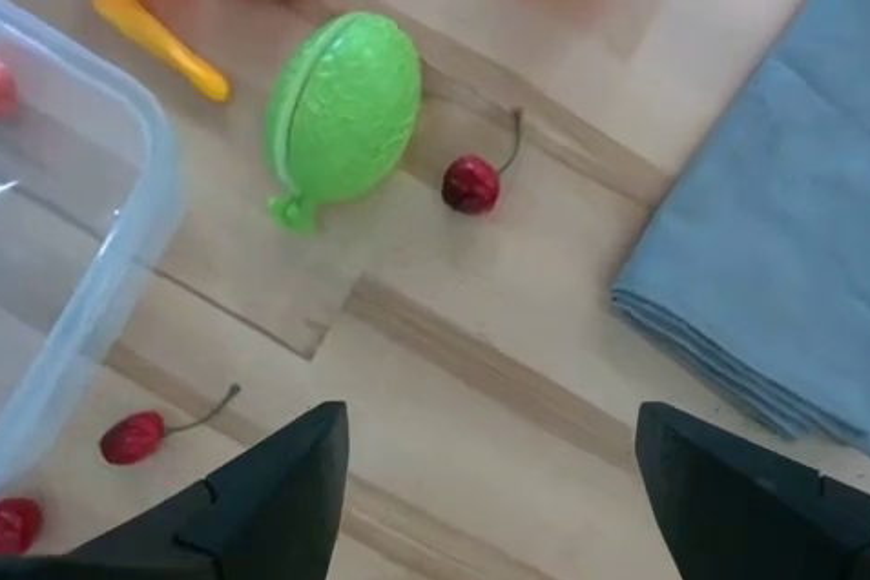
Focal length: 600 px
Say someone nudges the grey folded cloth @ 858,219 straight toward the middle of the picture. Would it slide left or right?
left

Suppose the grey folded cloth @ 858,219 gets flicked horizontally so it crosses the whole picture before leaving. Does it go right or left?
left

